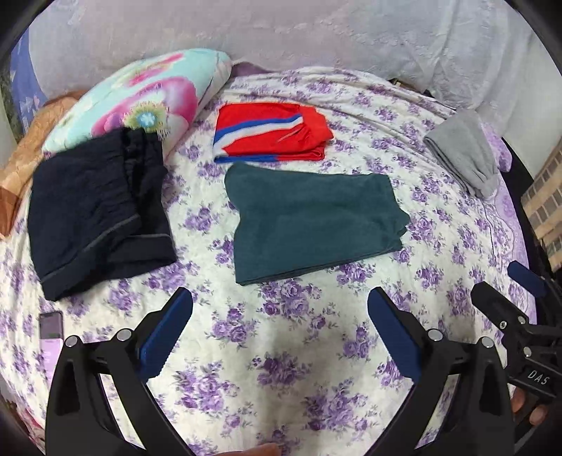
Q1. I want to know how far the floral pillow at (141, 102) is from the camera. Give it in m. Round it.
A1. 0.28 m.

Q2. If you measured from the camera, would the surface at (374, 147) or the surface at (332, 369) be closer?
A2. The surface at (332, 369).

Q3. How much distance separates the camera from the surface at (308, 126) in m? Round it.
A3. 0.41 m.

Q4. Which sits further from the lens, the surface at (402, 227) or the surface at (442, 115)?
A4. The surface at (442, 115).

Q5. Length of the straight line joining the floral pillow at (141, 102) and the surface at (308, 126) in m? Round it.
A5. 0.34 m.

